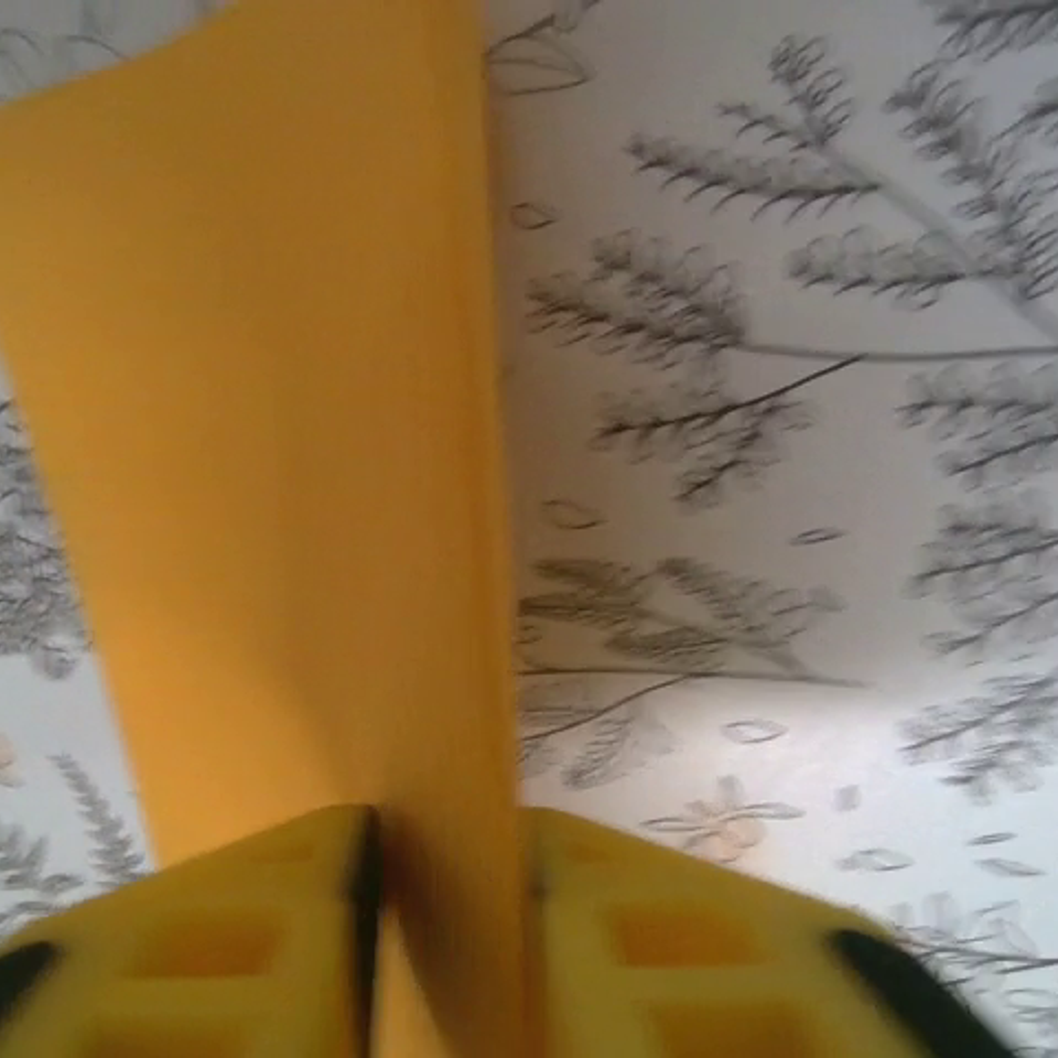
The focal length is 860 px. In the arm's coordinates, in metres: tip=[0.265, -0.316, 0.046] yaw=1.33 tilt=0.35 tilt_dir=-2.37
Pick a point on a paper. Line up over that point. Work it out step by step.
Paper: pixel (265, 441)
Going straight down, the gripper lands at: (442, 844)
Offset right in the image ≈ -0.034 m
Offset up in the image ≈ 0.039 m
Image right, in the arm's axes = (cos(yaw), sin(yaw)) = (cos(1.33), sin(1.33)) = (0.238, 0.971)
Image up, in the arm's axes = (-sin(yaw), cos(yaw)) = (-0.971, 0.238)
Move = offset right × image right + offset up × image up = -0.034 × (0.238, 0.971) + 0.039 × (-0.971, 0.238) = (-0.046, -0.024) m
Target = tip + move = (0.265, -0.316) + (-0.046, -0.024) = (0.219, -0.340) m
Length of the move = √((-0.046)² + (-0.024)²) = 0.052 m
Already lined up (within 0.02 m)? 0.052 ≥ 0.02, so no
